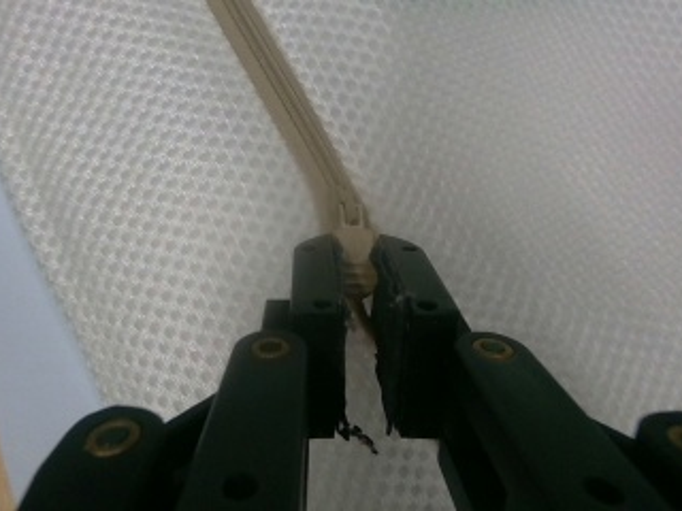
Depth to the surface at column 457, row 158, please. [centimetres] 14.8
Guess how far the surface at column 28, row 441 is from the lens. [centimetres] 12.2
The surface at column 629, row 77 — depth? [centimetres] 16.0
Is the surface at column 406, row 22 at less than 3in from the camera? no
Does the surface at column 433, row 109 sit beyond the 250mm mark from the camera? no
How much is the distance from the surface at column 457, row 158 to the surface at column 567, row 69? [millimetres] 51
